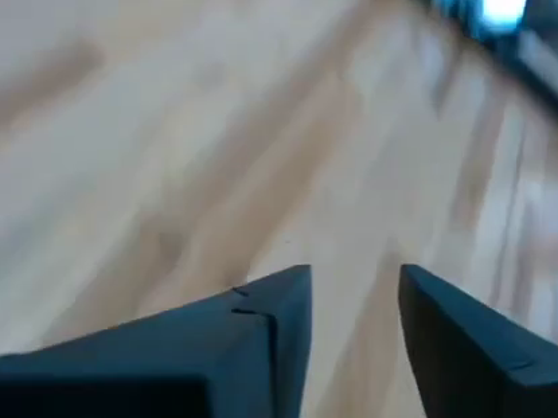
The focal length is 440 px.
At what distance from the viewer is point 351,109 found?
1.449 feet

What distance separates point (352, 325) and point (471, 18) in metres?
0.553

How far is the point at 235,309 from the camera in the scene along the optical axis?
73mm

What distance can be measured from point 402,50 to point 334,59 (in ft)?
0.426

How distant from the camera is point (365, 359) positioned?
0.318 m

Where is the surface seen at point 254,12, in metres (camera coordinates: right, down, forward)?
(-0.023, -0.197, 0.439)

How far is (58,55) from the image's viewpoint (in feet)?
1.045

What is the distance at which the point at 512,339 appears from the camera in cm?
6.4

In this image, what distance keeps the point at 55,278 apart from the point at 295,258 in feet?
0.516

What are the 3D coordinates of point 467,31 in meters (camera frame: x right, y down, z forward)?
(0.292, -0.276, 0.652)

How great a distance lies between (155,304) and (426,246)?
25.2 centimetres

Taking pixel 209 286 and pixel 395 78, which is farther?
pixel 395 78

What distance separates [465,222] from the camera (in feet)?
1.462

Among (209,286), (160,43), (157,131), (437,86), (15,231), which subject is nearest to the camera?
(15,231)

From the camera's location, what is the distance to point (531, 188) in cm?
54.0

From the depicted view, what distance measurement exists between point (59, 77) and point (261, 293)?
289 millimetres

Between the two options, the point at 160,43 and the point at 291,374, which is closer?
the point at 291,374

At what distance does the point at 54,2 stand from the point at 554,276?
0.556 metres

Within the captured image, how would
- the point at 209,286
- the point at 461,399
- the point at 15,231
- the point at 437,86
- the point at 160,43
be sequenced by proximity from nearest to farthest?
1. the point at 461,399
2. the point at 15,231
3. the point at 209,286
4. the point at 160,43
5. the point at 437,86

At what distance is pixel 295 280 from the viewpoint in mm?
96

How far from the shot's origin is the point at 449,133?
19.98 inches

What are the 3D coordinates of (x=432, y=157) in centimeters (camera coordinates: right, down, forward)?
(17.0, -5.6, 46.9)

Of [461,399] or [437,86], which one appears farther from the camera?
[437,86]
